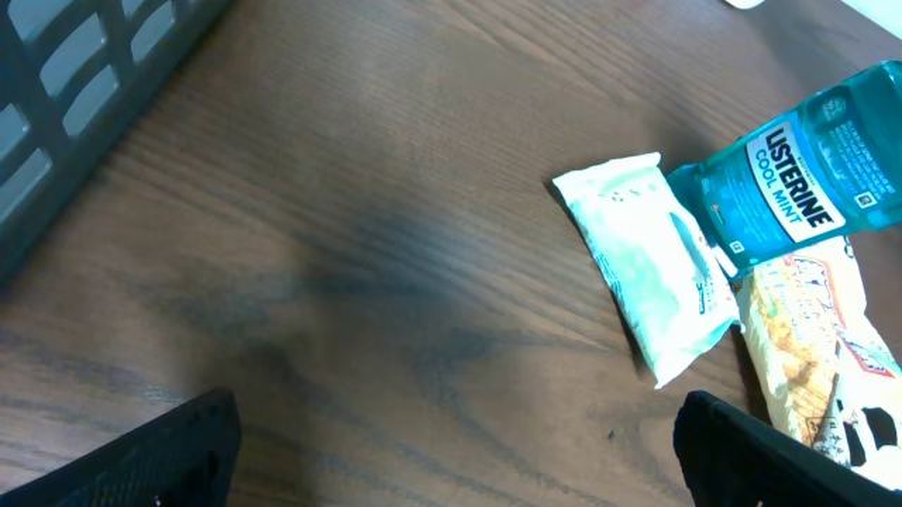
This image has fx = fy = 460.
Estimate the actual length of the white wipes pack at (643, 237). About 11.4 centimetres.
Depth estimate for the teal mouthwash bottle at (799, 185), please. About 22.2 centimetres.
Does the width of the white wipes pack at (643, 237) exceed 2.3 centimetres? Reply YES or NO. YES.
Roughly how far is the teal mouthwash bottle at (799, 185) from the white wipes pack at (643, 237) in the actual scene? About 7.7 centimetres.
